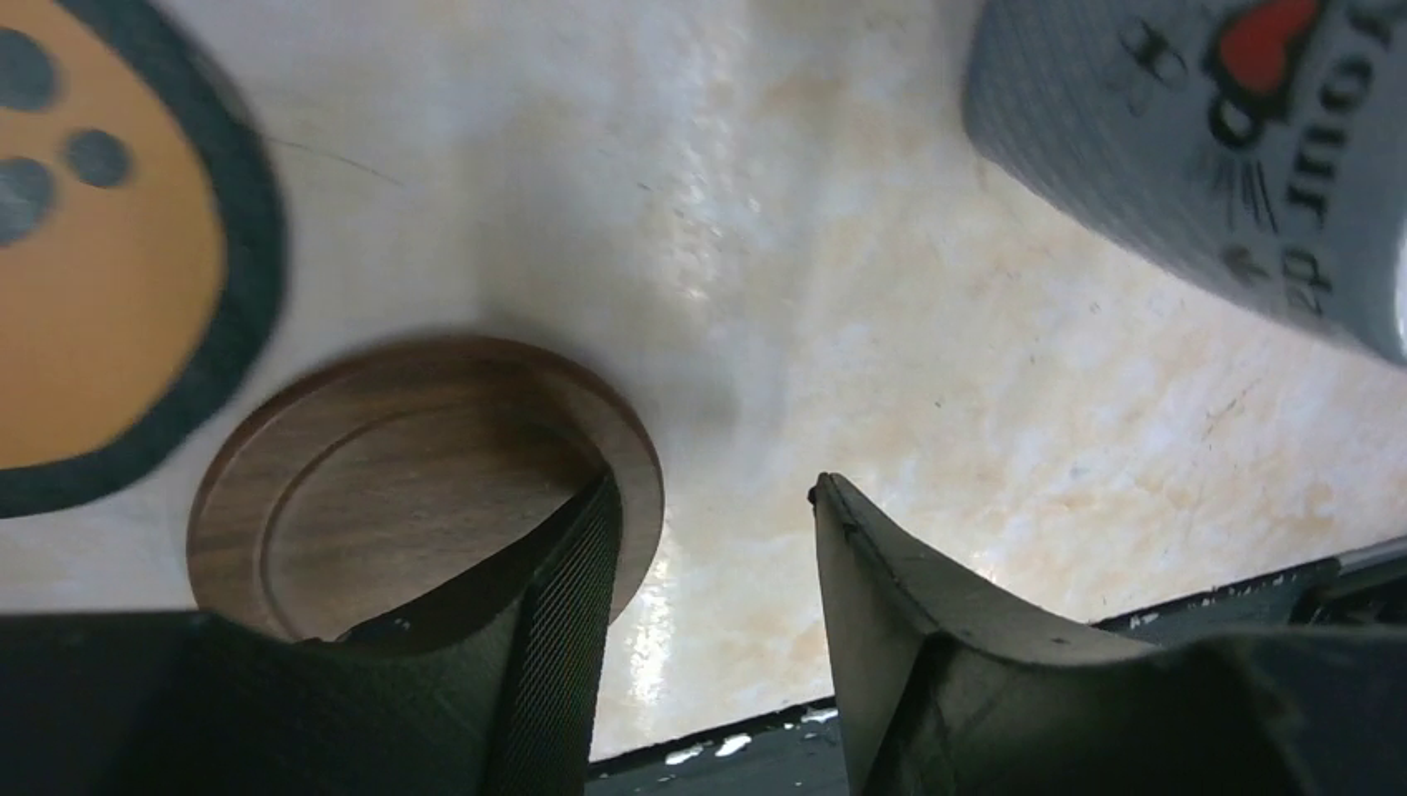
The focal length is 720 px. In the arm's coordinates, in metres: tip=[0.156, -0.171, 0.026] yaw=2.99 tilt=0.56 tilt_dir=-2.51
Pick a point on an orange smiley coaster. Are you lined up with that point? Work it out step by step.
Orange smiley coaster: at (138, 194)
Spot straight below the gripper: (684, 450)
Offset right in the picture ≈ -0.084 m
Offset up in the picture ≈ 0.065 m
Picture right, in the arm's axes = (cos(yaw), sin(yaw)) = (cos(2.99), sin(2.99)) = (-0.989, 0.151)
Picture up, in the arm's axes = (-sin(yaw), cos(yaw)) = (-0.151, -0.989)
Move = offset right * picture right + offset up * picture up = -0.084 * (-0.989, 0.151) + 0.065 * (-0.151, -0.989) = (0.073, -0.077) m
New position = tip + move = (0.156, -0.171) + (0.073, -0.077) = (0.229, -0.248) m
Length of the move = sqrt(0.073^2 + (-0.077)^2) = 0.106 m
Lined up (within 0.02 m)? 0.106 >= 0.02, so no
